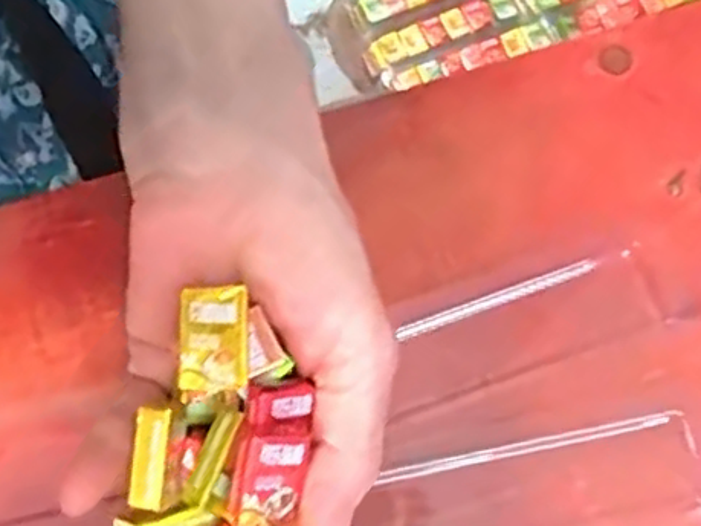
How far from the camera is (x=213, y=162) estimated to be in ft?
0.735

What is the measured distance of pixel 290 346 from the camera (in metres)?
0.225

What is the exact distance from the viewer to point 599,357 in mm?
305

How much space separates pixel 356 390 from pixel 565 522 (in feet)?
0.369

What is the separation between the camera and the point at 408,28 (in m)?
0.712

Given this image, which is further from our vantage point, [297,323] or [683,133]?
[683,133]

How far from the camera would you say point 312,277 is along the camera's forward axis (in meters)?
0.222

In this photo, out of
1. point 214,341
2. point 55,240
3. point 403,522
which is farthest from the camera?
point 55,240

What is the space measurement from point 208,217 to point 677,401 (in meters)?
0.177

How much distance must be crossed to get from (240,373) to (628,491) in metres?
0.150

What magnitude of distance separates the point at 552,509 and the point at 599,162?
126 mm

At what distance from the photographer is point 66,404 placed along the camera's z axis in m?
0.301

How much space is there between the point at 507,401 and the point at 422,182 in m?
0.084

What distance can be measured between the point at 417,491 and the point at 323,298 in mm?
101

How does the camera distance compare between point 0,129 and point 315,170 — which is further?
point 0,129

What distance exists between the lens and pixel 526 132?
1.074 ft

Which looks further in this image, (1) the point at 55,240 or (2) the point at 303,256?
(1) the point at 55,240

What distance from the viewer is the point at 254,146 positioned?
0.223 meters

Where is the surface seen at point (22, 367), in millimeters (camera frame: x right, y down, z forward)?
(-115, 37, 308)

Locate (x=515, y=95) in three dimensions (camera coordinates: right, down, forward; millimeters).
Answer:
(62, -63, 331)

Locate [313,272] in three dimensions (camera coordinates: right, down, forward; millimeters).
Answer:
(-9, 3, 222)

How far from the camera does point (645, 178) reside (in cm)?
32.3

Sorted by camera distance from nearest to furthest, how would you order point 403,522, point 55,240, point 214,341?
point 214,341, point 403,522, point 55,240
